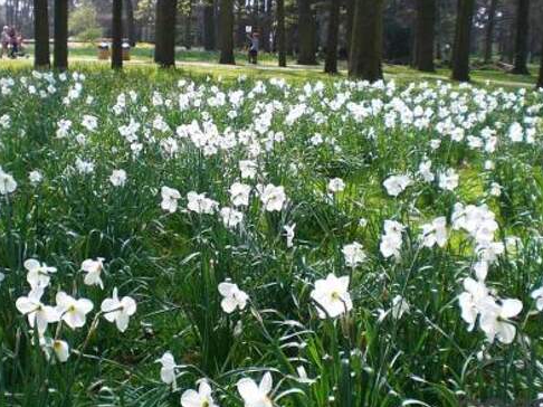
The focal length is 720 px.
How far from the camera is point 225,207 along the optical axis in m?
3.17

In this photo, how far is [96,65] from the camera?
748 inches

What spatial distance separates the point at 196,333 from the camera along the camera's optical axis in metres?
2.54

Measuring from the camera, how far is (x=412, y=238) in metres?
2.83

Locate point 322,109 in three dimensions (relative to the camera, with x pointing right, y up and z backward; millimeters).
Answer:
(553, 1028, -7815)

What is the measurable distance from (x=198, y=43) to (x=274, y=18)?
15893 millimetres

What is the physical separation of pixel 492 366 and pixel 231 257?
1052mm

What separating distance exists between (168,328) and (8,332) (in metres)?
0.57

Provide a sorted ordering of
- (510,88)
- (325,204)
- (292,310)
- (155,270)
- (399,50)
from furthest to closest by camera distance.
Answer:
(399,50)
(510,88)
(325,204)
(155,270)
(292,310)

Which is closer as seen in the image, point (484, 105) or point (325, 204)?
point (325, 204)

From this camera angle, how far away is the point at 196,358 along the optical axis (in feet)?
8.62

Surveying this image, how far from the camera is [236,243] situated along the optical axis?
2.91m

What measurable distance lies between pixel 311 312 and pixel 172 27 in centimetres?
1729

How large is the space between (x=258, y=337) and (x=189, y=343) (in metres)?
0.29

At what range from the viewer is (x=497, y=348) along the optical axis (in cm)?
209

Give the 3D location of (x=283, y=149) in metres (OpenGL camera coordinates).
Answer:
(0.08, 0.39, -5.16)

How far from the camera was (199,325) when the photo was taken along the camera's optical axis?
254cm

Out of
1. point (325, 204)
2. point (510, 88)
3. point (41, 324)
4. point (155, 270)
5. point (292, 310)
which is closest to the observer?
point (41, 324)

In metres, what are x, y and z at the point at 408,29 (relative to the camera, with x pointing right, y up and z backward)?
(7.65, 9.71, -40.05)

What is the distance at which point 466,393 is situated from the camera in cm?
177

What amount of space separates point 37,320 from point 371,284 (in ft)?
4.25

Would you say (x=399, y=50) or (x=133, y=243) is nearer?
(x=133, y=243)

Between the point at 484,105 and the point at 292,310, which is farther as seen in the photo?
the point at 484,105
